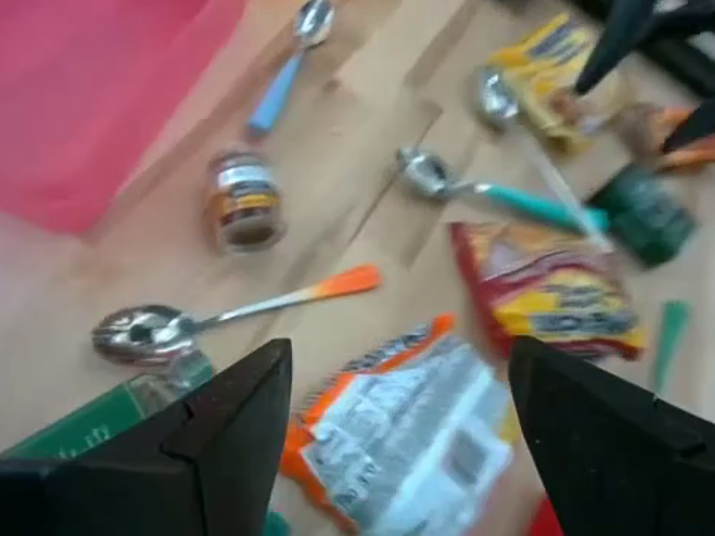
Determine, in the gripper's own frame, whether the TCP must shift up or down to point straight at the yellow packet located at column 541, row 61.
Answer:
up
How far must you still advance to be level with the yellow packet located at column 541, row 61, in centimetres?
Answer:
37.4 cm
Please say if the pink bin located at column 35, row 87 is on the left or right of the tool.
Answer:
left
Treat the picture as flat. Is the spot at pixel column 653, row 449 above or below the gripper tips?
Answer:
below
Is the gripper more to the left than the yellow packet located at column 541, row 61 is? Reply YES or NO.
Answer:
YES
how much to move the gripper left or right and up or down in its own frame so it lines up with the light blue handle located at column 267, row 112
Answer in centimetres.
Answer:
7.4 cm left; 4.6 cm up
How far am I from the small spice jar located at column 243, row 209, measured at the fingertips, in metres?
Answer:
0.185 m
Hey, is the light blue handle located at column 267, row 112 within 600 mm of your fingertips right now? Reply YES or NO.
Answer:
YES
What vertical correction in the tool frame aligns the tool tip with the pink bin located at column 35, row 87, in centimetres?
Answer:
6.2 cm up
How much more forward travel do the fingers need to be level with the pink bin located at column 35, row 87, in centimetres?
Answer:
22.5 cm
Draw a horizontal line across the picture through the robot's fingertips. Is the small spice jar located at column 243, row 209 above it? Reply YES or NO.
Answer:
YES
